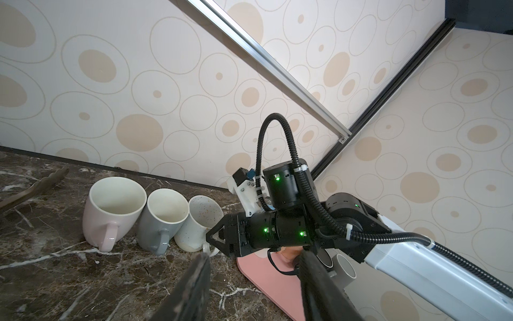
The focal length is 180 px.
If a flashlight at the white cup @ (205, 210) were aimed straight at the handle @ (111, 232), which way across the photo would its beam point, left or right?
Answer: left
If I put my fingers on the right side of the mug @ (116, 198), from the camera's view, are they between the mug and the white cup?
Answer: yes
Rebuilding this photo as paper cutout layers, should the handle be placed in front of the white cup?
Answer: yes
Would a gripper entering from the left border of the photo reach the mug sooner than one entering from the right border?
Answer: yes
Does the handle fail to be farther from the lens than the white cup?
Answer: yes
